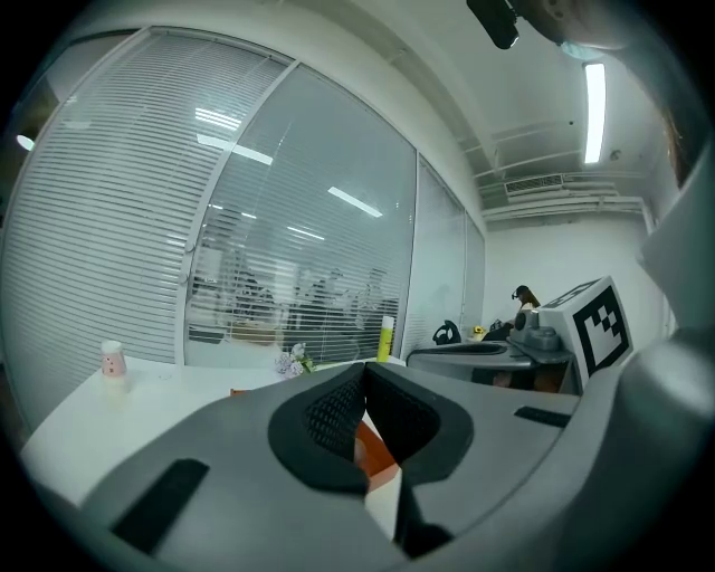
Depth ordering question: the spot at (440, 168) in front of the spot at (379, 207) relative to the camera? Yes or no?
=> no
how far is the spot at (449, 154) from the spot at (379, 207) in real life
In metres, please. Tell me briefly.
=> I get 1.74 meters.
Say the depth of the spot at (449, 154). In metres, please. Tell me briefly.
=> About 1.64 meters from the camera.
